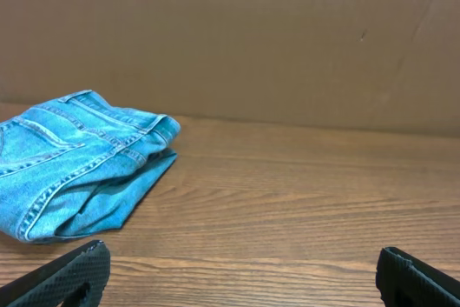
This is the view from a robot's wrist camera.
Q: What is the current distance between the fingertips and the jeans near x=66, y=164? Give it in inches. Digits only.
A: 11.5
